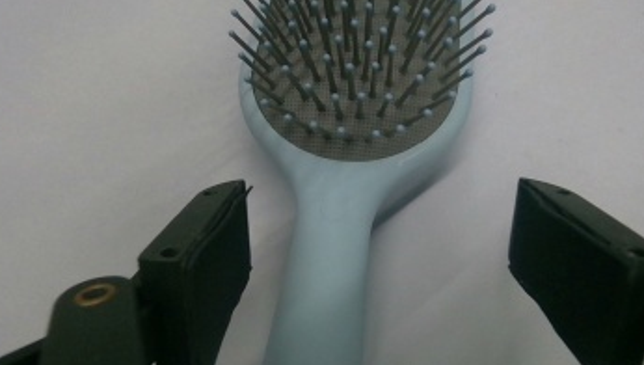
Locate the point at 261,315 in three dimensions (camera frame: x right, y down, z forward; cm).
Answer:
(-1.7, 3.7, 11.3)

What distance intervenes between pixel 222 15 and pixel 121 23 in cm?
3.9

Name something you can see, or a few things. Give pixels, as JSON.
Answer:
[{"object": "handle", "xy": [324, 285]}]

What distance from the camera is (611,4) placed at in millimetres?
143

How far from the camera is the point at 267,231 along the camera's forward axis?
0.382 feet

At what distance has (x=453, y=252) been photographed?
12.3 cm

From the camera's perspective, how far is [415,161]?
91 mm

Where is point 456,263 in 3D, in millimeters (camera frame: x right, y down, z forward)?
(41, 25, 121)

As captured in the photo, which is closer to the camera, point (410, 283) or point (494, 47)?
point (410, 283)

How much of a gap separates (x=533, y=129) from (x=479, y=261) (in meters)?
0.049

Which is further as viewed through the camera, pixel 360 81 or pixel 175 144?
pixel 175 144

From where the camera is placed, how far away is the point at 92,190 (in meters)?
0.137

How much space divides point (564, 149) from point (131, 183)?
144mm

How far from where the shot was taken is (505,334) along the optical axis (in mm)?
114

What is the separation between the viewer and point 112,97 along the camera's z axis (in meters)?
0.147

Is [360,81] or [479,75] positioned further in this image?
[479,75]

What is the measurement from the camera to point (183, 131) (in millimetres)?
141

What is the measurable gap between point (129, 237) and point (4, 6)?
11.2cm
